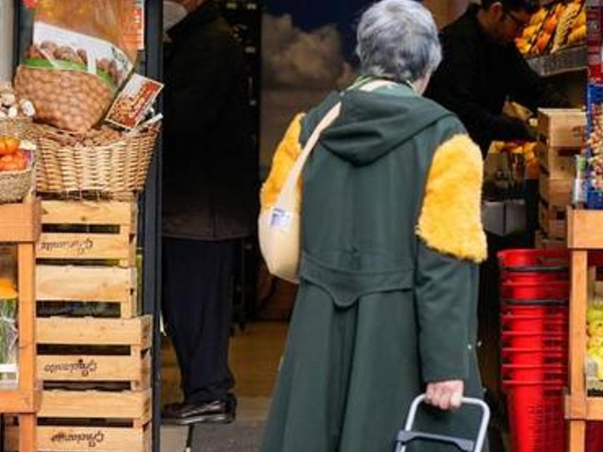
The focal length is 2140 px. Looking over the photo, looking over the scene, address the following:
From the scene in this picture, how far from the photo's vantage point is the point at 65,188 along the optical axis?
7878 millimetres

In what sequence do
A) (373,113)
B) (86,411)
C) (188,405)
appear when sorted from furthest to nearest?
(188,405), (86,411), (373,113)

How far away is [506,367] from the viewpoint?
321 inches

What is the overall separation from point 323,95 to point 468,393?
315 inches

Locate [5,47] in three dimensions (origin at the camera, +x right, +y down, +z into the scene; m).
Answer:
(-1.11, -0.67, 8.04)

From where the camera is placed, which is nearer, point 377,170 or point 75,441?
point 377,170

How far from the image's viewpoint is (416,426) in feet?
19.1

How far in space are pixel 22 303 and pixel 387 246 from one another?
6.97 ft

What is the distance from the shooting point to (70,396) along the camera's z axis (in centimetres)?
798

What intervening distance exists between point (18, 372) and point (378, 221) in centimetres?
221

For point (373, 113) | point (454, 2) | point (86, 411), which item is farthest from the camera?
point (454, 2)

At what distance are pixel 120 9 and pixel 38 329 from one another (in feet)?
4.10

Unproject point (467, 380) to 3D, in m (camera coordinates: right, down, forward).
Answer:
(0.45, 0.42, 5.82)

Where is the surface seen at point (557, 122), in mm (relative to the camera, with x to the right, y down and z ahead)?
(1021, -415, 8539)

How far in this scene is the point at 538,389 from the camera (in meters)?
8.14

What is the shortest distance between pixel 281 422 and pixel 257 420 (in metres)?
4.08

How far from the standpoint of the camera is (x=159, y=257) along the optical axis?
8240 millimetres

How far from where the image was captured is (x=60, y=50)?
799 cm

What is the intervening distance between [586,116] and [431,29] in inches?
84.7

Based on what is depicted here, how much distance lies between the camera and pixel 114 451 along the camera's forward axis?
800 centimetres

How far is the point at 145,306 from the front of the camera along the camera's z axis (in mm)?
8263

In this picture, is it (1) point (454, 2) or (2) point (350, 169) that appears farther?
(1) point (454, 2)

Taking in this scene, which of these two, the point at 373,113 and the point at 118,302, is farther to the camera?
the point at 118,302
